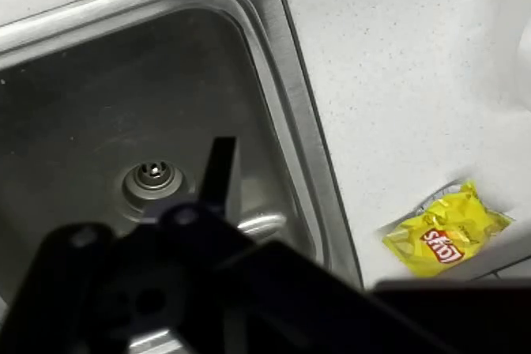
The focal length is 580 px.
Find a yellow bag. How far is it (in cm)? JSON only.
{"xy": [446, 227], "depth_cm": 73.5}
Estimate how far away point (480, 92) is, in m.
0.69
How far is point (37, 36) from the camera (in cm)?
52.4
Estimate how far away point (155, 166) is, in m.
0.80
